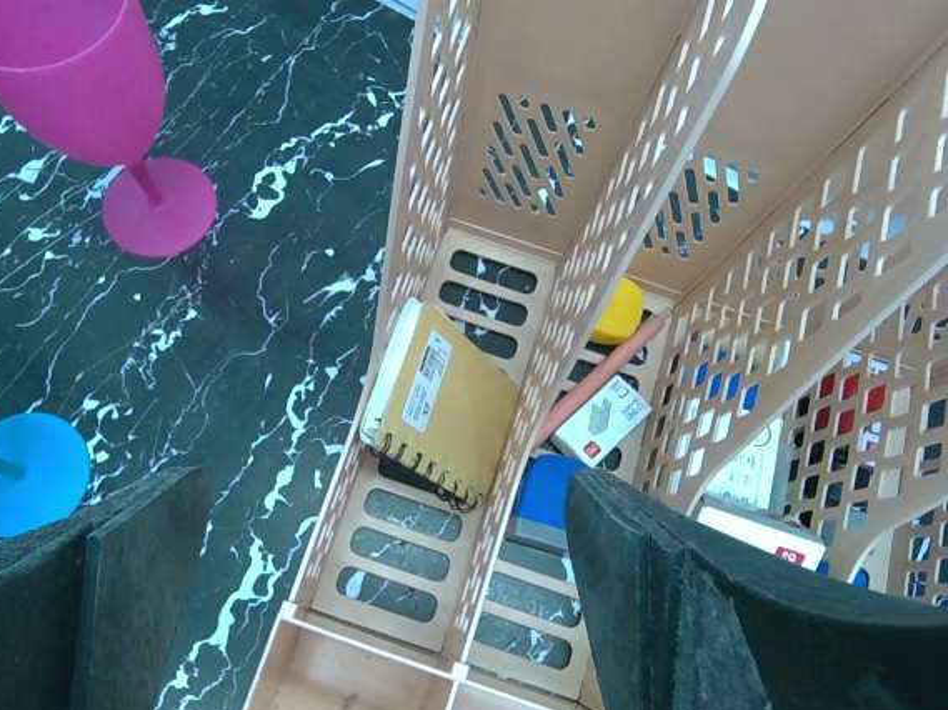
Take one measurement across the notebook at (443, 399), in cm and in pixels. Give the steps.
Physical size: about 7.9 cm
Endpoints: (418, 474), (465, 337)
Size in the image = sqrt((465 - 418)^2 + (474 - 337)^2) = 145 px
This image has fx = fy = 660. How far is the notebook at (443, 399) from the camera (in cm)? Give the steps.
Distance from the camera = focal length * physical size / size in the image = 660 * 7.9 / 145 = 36.0 cm
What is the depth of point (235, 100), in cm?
45.9
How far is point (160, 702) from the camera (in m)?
0.355
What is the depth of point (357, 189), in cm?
44.5
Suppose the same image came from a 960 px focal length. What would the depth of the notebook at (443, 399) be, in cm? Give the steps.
Distance from the camera = focal length * physical size / size in the image = 960 * 7.9 / 145 = 52.3 cm
